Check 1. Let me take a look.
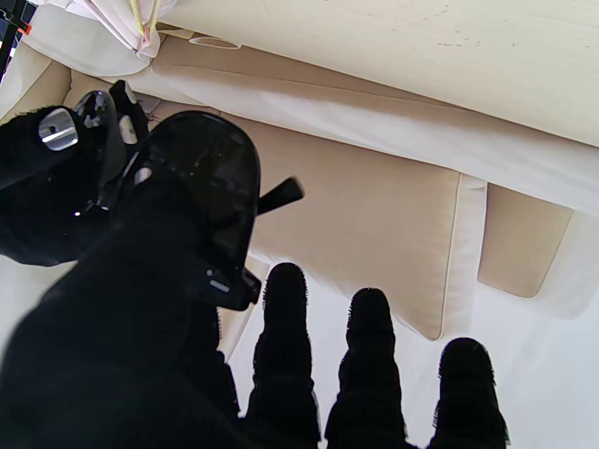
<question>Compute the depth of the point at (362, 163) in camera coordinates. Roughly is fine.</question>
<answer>around 49 cm</answer>
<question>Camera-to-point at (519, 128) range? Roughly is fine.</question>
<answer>around 41 cm</answer>
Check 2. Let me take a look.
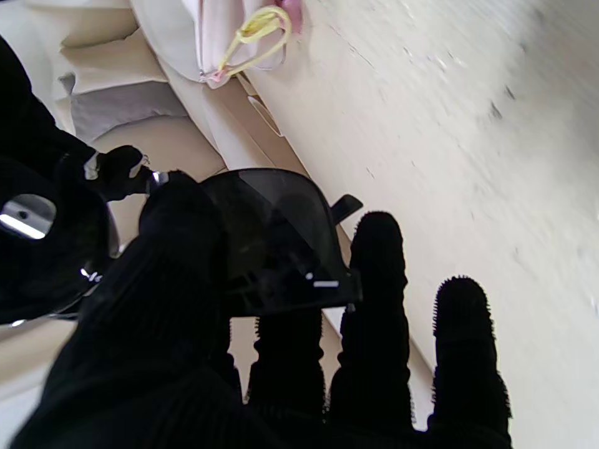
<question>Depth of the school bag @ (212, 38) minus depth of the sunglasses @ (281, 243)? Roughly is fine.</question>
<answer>around 26 cm</answer>
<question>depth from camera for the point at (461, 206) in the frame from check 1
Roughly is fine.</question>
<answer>around 43 cm</answer>
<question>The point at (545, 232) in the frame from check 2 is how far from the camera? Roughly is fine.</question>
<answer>around 18 cm</answer>
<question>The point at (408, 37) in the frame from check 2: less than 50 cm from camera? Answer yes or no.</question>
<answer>yes</answer>
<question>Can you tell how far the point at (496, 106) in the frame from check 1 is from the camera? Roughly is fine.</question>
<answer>around 40 cm</answer>
